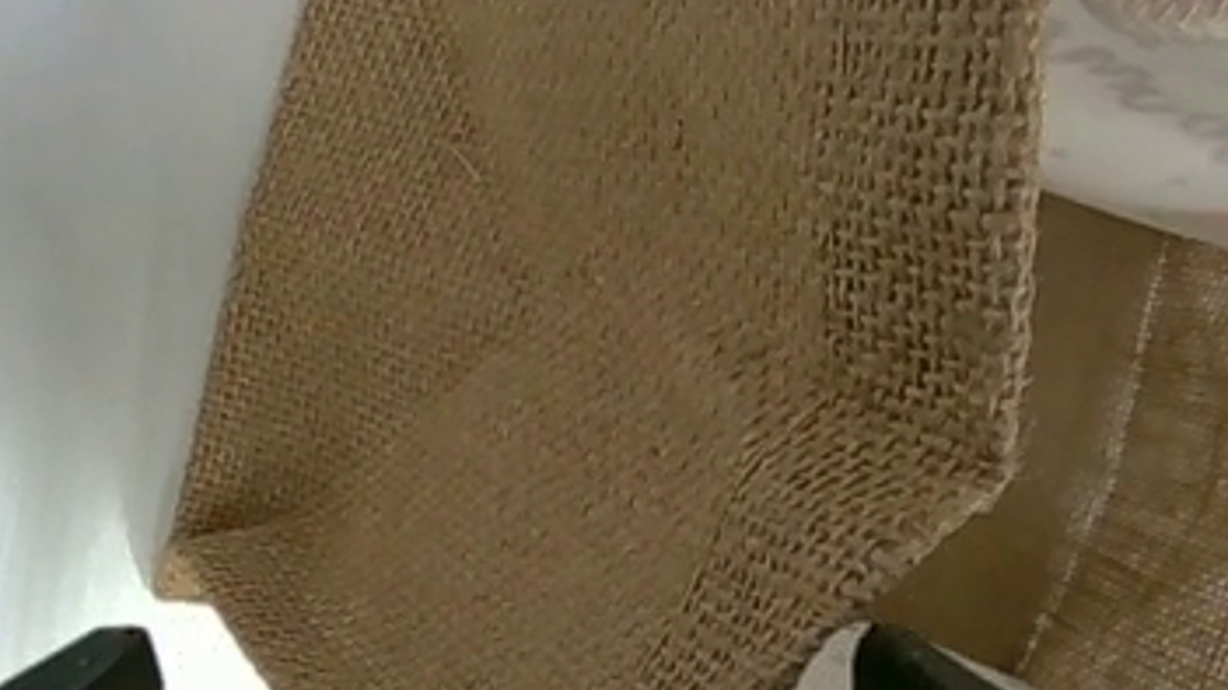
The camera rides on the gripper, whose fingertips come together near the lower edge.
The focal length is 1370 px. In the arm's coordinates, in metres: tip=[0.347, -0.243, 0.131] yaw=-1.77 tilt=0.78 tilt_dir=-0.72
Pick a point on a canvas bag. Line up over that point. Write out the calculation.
Canvas bag: at (624, 341)
Where the gripper would land: (492, 661)
Gap right in the picture ≈ 0.024 m
Gap up in the picture ≈ 0.031 m
Picture right, in the arm's axes = (cos(yaw), sin(yaw)) = (cos(-1.77), sin(-1.77)) = (-0.198, -0.980)
Picture up, in the arm's axes = (-sin(yaw), cos(yaw)) = (0.980, -0.198)
Move = gap right × picture right + gap up × picture up = 0.024 × (-0.198, -0.980) + 0.031 × (0.980, -0.198) = (0.026, -0.030) m
Target = tip + move = (0.347, -0.243) + (0.026, -0.030) = (0.373, -0.273) m
Length of the move = √(0.026² + (-0.030)²) = 0.040 m
Lined up already (within 0.02 m)? 0.040 ≥ 0.02, so no
